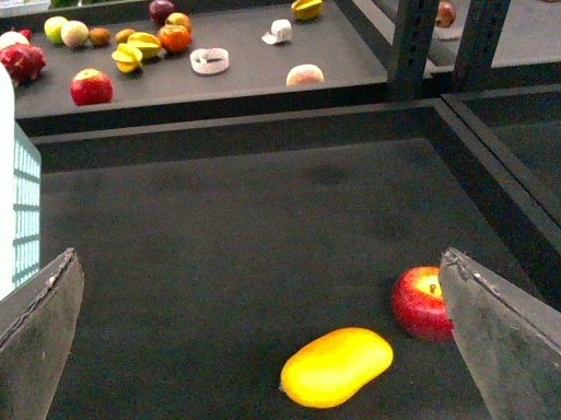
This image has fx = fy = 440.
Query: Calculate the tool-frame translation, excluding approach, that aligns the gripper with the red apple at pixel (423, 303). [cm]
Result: 21.2 cm right and 29.2 cm down.
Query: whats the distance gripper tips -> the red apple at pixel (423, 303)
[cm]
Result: 43.8 cm.
